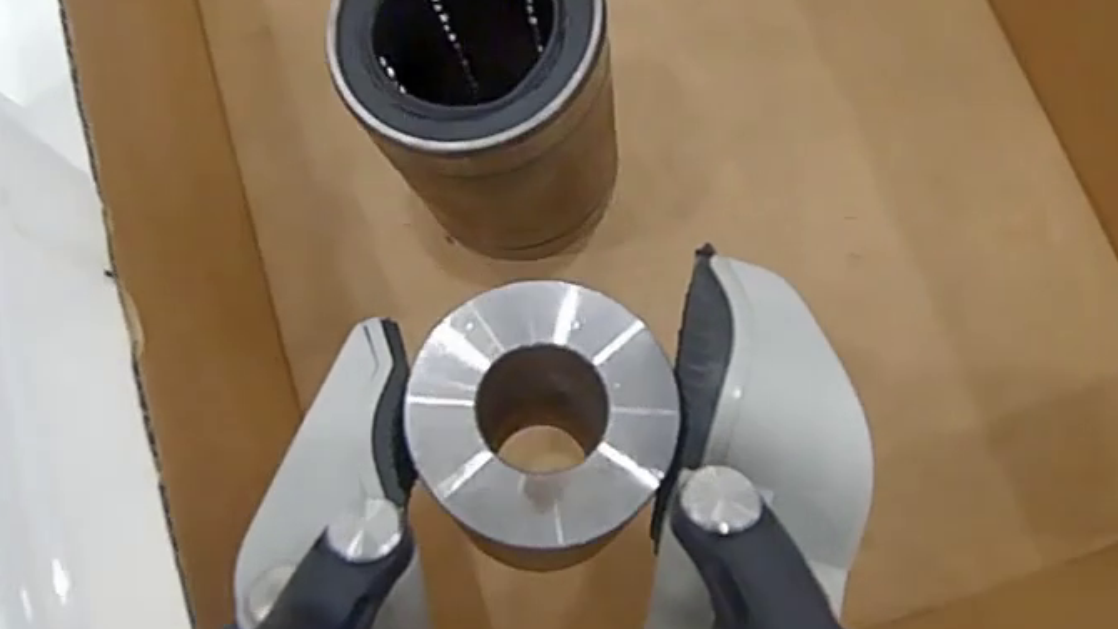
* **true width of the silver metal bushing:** 0.037 m
